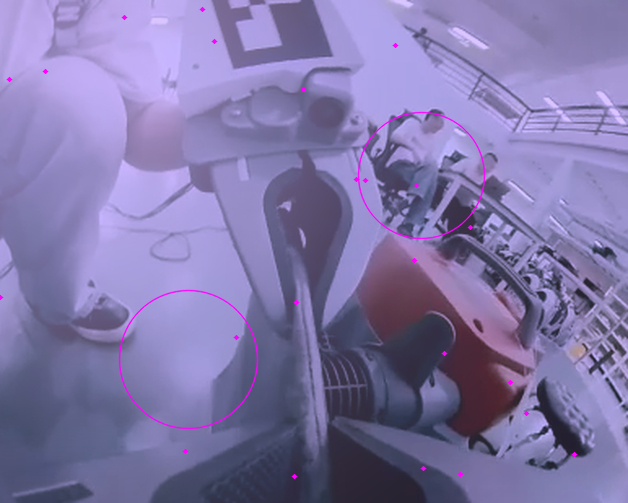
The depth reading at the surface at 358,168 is 5.8 in.
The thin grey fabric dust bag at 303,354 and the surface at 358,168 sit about 4.3 in from each other.
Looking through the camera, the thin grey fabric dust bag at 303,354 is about 4.2 in away.
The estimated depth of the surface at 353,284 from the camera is 5.3 in.
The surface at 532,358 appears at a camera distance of 6.5 in.
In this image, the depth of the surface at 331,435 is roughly 3.3 in.
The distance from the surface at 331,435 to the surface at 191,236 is 34.3 in.
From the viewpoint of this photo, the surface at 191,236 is 32.4 in away.
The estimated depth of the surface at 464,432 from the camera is 5.6 in.
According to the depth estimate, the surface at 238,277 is 29.0 in from the camera.
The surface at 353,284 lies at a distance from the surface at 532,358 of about 7.7 in.
